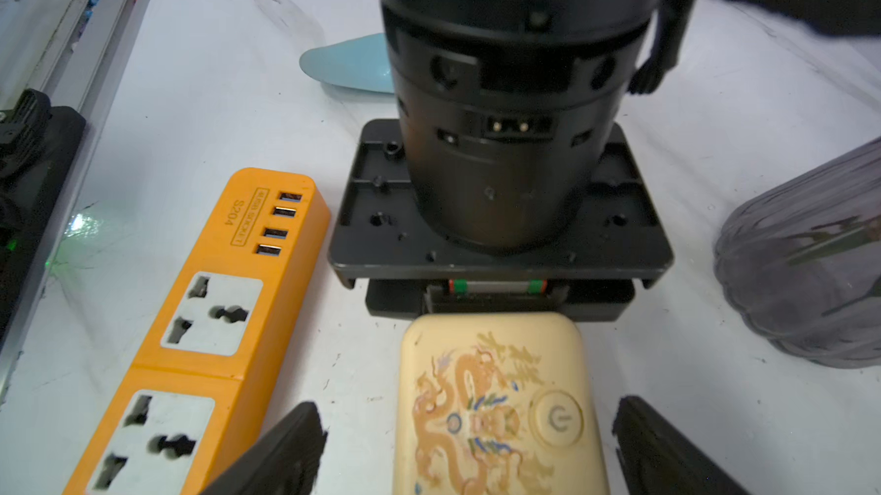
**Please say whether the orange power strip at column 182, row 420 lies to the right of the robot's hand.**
No

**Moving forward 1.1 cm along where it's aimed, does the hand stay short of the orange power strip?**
Yes

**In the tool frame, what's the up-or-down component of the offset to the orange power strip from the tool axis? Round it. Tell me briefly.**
Approximately 3 cm down.

